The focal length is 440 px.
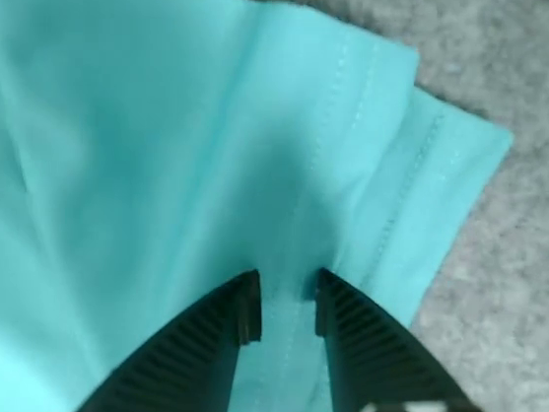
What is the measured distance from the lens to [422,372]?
87 mm

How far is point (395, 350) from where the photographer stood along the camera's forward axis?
94 mm

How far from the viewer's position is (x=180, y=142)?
109mm

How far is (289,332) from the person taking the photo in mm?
126

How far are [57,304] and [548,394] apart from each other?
0.152 m

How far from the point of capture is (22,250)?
0.119 metres

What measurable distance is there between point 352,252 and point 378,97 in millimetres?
40

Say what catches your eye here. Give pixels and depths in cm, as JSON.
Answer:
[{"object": "teal shirt", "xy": [171, 119], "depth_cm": 10.7}]

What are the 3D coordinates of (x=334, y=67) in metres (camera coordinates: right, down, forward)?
(0.013, -0.031, 0.098)

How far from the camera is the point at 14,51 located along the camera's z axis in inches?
4.03

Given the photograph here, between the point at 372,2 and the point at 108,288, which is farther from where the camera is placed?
the point at 108,288

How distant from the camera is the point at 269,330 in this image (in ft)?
0.415

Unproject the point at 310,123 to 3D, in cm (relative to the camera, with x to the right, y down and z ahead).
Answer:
(0.9, -1.9, 10.4)

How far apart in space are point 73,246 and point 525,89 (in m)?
0.120

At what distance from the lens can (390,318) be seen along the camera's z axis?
0.103 metres

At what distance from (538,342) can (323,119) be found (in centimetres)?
9.6

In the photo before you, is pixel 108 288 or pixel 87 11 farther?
pixel 108 288
